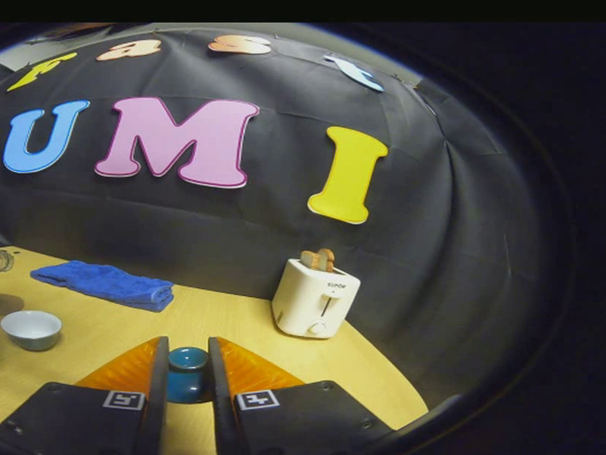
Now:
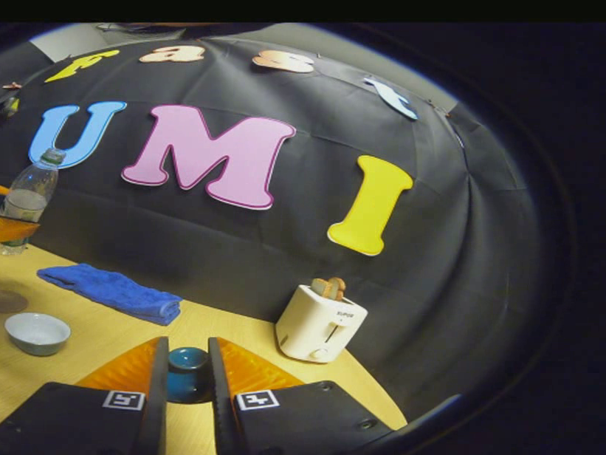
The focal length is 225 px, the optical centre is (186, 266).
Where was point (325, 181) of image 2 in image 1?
[298, 153]
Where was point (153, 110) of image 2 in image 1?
[116, 105]
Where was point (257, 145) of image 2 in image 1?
[223, 127]
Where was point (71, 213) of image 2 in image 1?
[55, 215]
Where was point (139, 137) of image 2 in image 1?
[106, 131]
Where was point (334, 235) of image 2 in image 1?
[314, 206]
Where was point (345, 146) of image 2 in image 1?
[312, 119]
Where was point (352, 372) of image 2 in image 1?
[355, 346]
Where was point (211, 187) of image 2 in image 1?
[183, 171]
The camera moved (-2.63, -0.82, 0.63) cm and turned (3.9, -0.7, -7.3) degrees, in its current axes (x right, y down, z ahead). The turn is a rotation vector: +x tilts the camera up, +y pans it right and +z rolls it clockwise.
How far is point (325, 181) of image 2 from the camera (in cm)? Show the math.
Match in image 1: (298, 153)
Lens distortion: too large to triangulate
Estimated depth ≈ 41.2 cm
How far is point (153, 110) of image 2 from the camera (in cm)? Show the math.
Match in image 1: (116, 105)
Lens distortion: too large to triangulate
Estimated depth ≈ 44.8 cm
